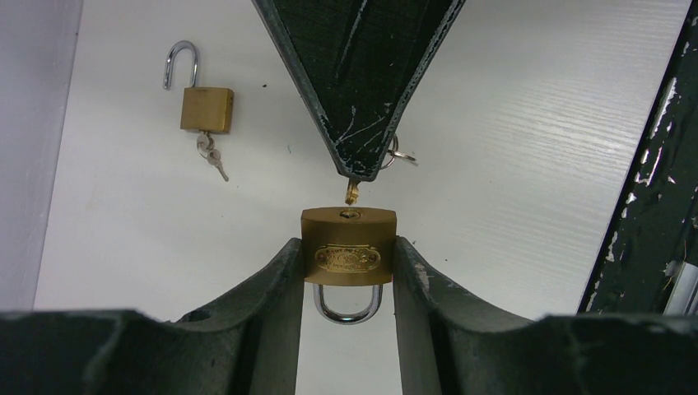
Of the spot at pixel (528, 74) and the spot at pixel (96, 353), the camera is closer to the spot at pixel (96, 353).
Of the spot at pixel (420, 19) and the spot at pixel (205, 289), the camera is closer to the spot at pixel (420, 19).
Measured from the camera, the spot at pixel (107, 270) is 50.2 cm away.
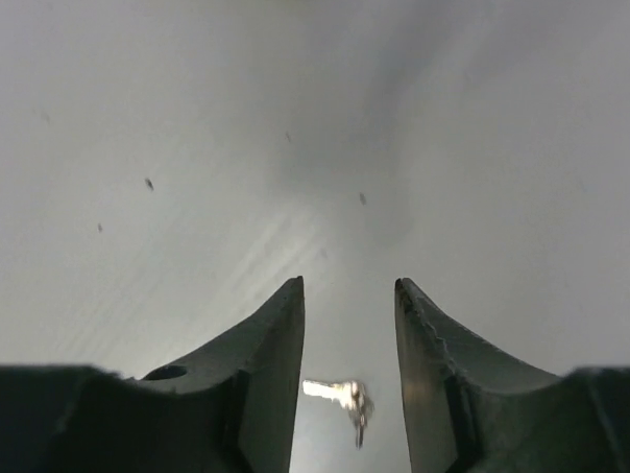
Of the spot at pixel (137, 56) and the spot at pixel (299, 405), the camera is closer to the spot at pixel (137, 56).
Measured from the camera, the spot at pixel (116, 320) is 23.8 cm away.
